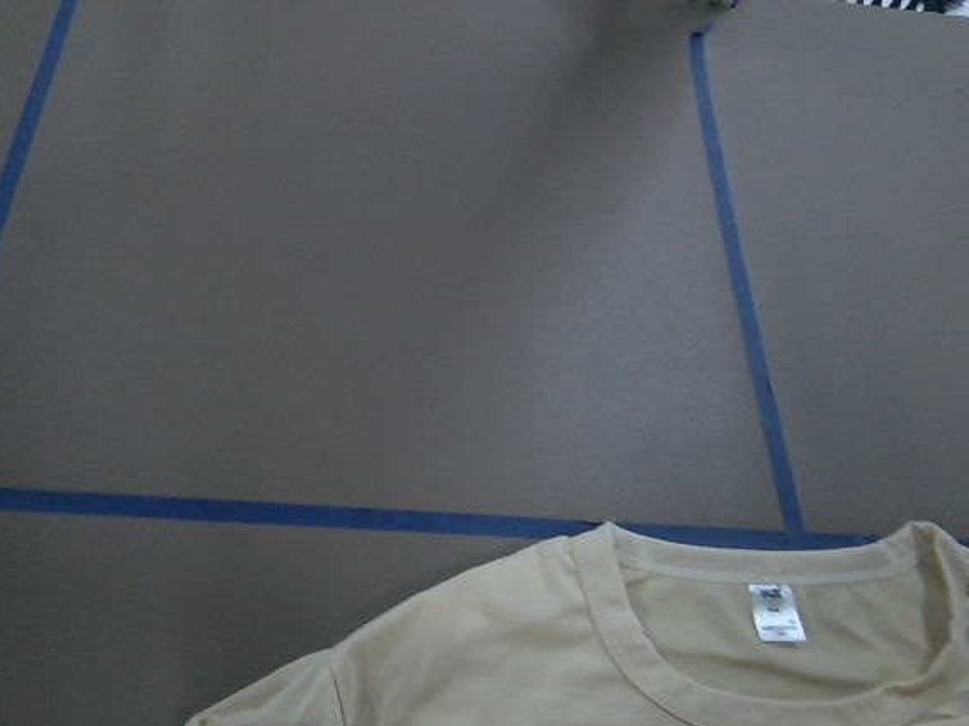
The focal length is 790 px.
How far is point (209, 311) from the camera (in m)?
0.396
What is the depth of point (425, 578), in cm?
34.8
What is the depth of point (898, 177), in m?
0.487
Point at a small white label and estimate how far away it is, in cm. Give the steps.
Pixel: (777, 621)
Opposite edges: (777, 585), (777, 641)
Span in the image = 641 − 585 = 56 px
Physical span ≈ 2.5 cm
Distance = focal length × physical span / span in the image = 790 × 2.5 / 56 = 35.3 cm
